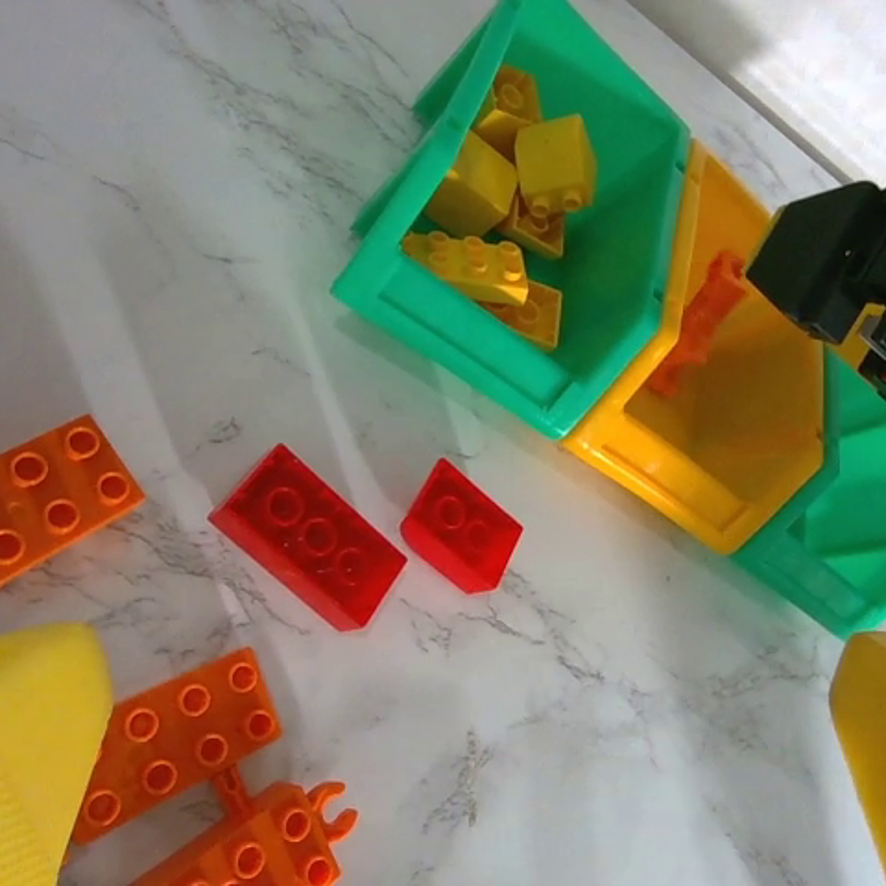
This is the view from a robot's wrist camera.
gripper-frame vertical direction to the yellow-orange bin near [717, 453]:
down
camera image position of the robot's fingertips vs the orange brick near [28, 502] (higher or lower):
lower
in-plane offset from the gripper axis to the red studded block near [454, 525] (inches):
left by 0.3, down by 3.8
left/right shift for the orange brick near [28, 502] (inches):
left by 4.9
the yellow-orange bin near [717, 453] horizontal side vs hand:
right
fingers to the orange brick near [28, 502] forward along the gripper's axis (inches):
3.8
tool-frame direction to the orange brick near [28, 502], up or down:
down
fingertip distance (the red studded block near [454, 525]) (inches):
7.4
